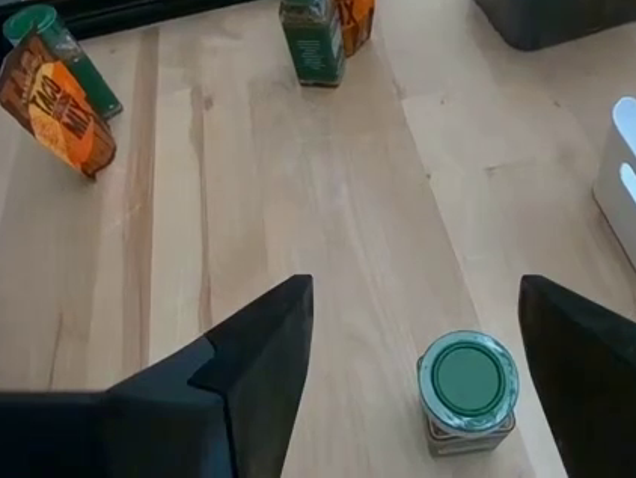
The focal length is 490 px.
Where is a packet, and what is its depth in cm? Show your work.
Pixel: (41, 94)
Edge pixels: (7, 56), (106, 165)
Apparent size = sqrt((106 - 7)^2 + (165 - 56)^2) = 147 px
Physical size ≈ 11.6 cm
Distance from the camera = focal length * physical size / apparent size = 490 * 11.6 / 147 = 38.7 cm
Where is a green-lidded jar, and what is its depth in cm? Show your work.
Pixel: (309, 12)
Edge pixels: (284, 29), (338, 18)
Apparent size = sqrt((338 - 284)^2 + (29 - 18)^2) = 55 px
Physical size ≈ 5.0 cm
Distance from the camera = focal length * physical size / apparent size = 490 * 5.0 / 55 = 44.5 cm
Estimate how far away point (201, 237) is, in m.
0.40
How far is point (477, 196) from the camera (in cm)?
39.3
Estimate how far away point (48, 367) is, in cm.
35.2
